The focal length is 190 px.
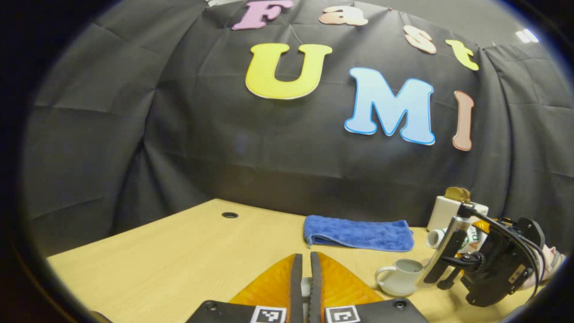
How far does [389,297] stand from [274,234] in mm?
382

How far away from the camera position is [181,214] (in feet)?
1.78

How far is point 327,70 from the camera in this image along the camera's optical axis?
710 mm

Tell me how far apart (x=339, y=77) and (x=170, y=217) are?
869 millimetres

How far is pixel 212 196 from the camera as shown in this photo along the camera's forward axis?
0.79 metres

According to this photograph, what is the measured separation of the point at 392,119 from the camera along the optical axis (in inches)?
25.73

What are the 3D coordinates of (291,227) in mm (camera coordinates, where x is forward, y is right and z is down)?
(601, 12, 251)

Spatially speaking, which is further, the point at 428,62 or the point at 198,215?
the point at 428,62

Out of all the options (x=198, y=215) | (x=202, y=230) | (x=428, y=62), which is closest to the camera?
(x=202, y=230)

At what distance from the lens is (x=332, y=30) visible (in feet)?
2.38

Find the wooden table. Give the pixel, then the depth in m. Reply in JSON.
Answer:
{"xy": [171, 262], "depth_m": 0.280}

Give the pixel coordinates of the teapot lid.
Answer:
(305,287)

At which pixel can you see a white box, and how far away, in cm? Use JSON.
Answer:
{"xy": [449, 206], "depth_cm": 49.4}

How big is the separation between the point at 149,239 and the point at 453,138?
117.7 centimetres

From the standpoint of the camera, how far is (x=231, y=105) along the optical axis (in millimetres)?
711

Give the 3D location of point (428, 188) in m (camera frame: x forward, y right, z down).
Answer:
(0.624, 0.593, 0.123)

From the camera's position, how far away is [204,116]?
713 millimetres

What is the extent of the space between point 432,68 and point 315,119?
28.11 inches

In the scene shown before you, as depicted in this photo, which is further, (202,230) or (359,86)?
(359,86)

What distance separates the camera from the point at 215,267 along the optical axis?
0.31m

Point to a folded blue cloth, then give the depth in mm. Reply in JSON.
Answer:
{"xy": [360, 233], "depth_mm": 512}
